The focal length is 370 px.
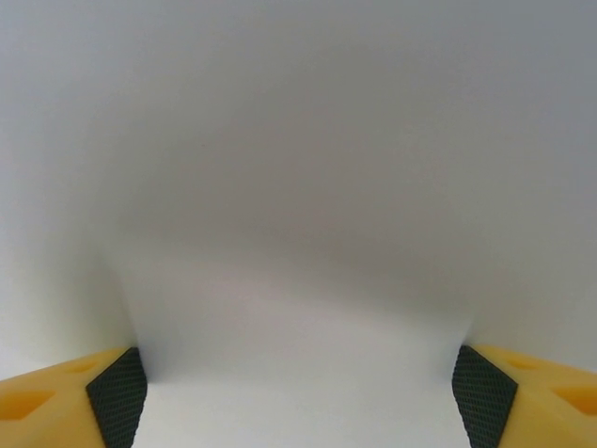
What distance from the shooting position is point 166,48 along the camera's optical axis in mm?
60

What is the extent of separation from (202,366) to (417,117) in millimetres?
76

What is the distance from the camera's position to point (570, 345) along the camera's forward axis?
0.09 m

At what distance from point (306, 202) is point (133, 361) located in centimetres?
5.7

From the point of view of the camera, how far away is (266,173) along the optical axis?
7.0cm

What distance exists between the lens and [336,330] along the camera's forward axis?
0.09 m

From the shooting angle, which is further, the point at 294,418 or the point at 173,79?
the point at 294,418

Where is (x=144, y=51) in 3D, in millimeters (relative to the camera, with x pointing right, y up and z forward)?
(-25, 28, 60)

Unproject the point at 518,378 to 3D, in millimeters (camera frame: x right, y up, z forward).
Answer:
(42, -30, 70)

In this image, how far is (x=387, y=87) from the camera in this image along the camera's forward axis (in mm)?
63

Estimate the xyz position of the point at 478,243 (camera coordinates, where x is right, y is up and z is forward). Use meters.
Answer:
(0.037, -0.004, 0.076)

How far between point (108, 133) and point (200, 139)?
17 millimetres

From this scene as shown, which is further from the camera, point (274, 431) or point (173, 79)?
point (274, 431)

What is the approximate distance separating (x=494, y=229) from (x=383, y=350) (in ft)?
0.12

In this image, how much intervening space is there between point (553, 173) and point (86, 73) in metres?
0.09

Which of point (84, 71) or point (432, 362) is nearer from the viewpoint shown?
point (84, 71)

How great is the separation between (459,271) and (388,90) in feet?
0.14

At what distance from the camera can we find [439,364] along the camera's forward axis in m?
0.09

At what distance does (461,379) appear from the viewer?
90 millimetres

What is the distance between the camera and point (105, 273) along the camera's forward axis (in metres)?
0.08

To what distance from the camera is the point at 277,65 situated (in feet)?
0.20
